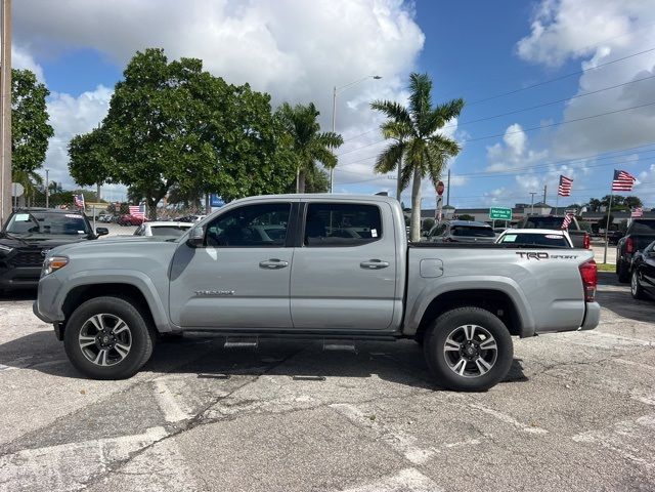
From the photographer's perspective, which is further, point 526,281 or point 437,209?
point 437,209

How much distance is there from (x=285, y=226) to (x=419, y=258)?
1357 millimetres

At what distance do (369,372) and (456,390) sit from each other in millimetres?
986

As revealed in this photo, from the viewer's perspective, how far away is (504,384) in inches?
213

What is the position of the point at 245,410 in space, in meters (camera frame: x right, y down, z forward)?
(-0.71, 1.42, 4.52)

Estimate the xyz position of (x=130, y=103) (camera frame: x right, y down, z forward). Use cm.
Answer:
(-812, -588, 2158)

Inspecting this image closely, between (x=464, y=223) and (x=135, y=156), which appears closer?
(x=464, y=223)

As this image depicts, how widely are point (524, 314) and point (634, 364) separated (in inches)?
94.7

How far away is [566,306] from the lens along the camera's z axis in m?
5.03

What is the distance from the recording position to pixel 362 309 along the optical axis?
5.02 metres

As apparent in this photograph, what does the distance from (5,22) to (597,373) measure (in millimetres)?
17316

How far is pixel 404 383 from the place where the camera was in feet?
17.5

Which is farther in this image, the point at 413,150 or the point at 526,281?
the point at 413,150

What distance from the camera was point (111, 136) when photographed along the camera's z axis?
21469 mm

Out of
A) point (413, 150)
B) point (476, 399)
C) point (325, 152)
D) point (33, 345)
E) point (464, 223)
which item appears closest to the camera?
point (476, 399)

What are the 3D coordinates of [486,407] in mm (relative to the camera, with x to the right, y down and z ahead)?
(1441, 1460, 4742)

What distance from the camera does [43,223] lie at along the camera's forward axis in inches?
443

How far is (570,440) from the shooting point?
409cm

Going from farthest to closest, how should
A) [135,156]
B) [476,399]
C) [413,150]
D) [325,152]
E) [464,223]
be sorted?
[325,152] → [413,150] → [135,156] → [464,223] → [476,399]

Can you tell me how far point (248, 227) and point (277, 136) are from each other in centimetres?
2216

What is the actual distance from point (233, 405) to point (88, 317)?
1753 millimetres

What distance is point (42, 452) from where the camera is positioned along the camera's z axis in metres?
3.71

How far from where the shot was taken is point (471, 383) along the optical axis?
16.6ft
